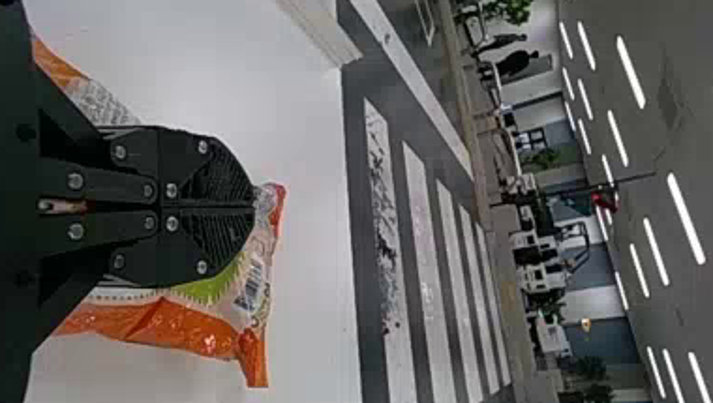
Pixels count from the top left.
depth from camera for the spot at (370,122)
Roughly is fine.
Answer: 3.0 metres
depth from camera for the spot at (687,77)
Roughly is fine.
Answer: 4.2 metres
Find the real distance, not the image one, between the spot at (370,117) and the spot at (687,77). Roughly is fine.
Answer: 3.7 metres
